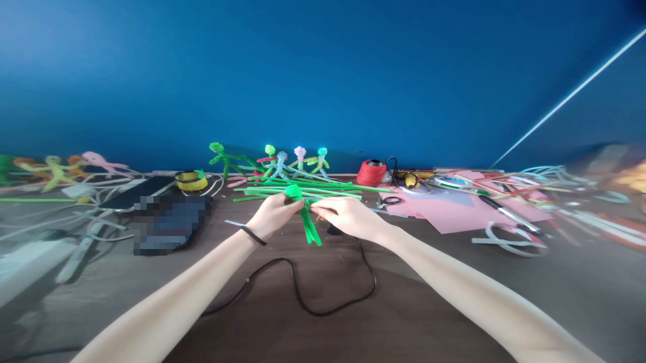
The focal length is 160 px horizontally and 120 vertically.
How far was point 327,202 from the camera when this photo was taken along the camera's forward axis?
9.54 inches

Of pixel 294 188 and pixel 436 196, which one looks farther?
pixel 436 196

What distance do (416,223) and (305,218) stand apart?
0.822 ft

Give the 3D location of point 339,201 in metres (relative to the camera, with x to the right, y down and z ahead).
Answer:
(0.032, 0.035, 0.230)

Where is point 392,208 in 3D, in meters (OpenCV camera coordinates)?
(0.180, 0.082, 0.388)

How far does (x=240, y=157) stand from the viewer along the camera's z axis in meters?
0.45

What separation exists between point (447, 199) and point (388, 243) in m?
0.34

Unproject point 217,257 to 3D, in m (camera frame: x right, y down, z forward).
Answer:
(-0.115, 0.114, 0.185)

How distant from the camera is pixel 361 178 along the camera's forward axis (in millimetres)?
458

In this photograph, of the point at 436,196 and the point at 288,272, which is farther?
the point at 436,196

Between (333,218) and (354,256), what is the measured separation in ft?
0.38

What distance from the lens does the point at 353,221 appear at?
0.22 metres

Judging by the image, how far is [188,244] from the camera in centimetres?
29.0

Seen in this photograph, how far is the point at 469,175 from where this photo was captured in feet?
1.65

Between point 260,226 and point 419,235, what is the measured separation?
31.6cm

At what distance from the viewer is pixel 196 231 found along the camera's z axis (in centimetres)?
31.4

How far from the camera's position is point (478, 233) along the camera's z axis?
0.34 metres

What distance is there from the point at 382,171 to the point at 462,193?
0.24m

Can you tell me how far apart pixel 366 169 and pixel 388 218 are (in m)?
0.17

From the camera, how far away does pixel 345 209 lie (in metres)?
0.22
